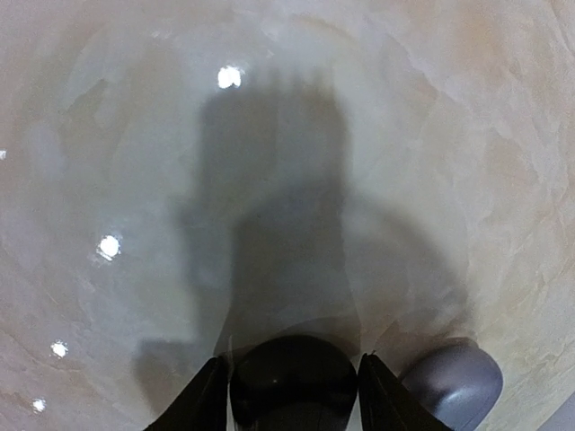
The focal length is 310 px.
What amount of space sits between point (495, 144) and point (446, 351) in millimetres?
76

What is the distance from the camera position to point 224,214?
7.8cm

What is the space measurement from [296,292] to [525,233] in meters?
0.091

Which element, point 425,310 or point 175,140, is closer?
point 175,140

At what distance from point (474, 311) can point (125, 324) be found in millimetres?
127

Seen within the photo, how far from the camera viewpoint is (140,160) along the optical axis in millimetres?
71

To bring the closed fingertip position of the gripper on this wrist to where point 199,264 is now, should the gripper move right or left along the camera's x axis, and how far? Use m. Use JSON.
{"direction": "left", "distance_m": 0.026}

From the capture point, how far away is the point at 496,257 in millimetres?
95

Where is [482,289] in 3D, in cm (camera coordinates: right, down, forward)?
(7.4, 2.9, 9.9)

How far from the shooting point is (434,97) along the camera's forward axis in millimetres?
75

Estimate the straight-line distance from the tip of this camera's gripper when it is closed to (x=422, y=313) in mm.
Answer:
49

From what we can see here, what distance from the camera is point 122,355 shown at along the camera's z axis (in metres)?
0.089

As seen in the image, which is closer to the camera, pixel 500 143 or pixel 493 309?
pixel 500 143

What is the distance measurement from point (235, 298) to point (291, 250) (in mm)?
22

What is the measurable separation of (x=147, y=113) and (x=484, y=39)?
100 millimetres

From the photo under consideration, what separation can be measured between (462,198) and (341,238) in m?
0.041

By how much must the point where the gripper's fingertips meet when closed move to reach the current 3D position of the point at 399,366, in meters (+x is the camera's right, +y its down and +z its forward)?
(0.042, 0.007, 0.011)

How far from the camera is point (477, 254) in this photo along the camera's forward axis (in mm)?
93

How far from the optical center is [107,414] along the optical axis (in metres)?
0.098

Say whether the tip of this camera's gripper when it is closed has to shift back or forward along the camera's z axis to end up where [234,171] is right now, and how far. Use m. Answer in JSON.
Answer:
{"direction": "back", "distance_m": 0.018}

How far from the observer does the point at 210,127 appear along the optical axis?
0.234 ft

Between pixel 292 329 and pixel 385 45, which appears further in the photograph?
pixel 292 329

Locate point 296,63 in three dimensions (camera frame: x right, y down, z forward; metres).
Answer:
(0.002, -0.037, 0.069)

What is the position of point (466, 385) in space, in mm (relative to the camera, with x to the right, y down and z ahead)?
(62, 60, 83)

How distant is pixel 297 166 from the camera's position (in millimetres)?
77
